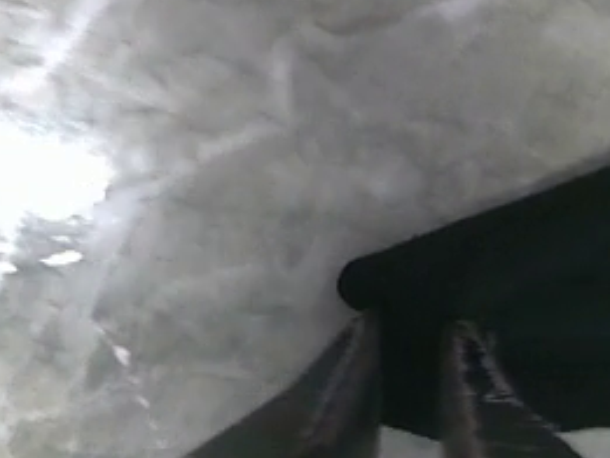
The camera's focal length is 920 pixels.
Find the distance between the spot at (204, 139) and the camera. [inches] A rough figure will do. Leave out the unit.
6
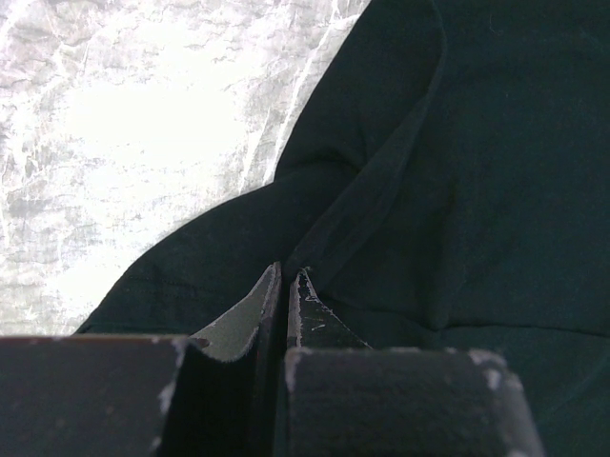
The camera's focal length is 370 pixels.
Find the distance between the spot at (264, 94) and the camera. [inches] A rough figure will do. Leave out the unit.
8
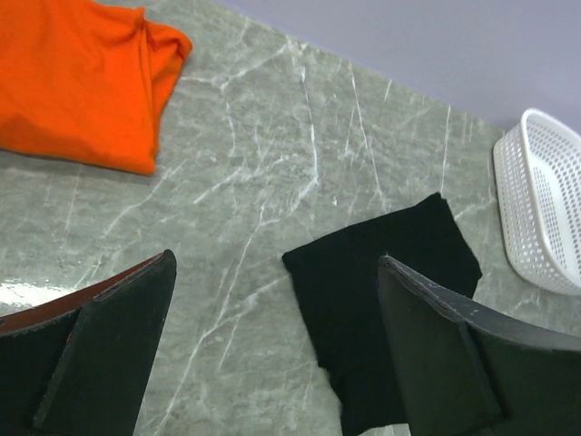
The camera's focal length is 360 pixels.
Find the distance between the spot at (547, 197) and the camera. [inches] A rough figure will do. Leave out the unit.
30
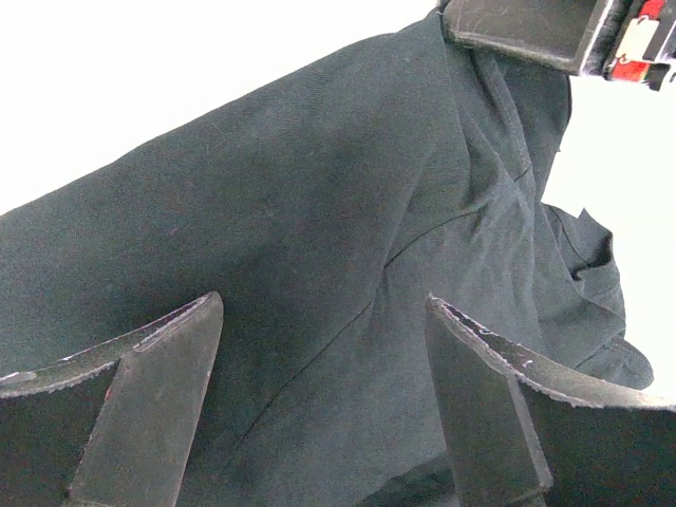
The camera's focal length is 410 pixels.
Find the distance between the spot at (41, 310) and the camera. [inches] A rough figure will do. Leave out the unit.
5
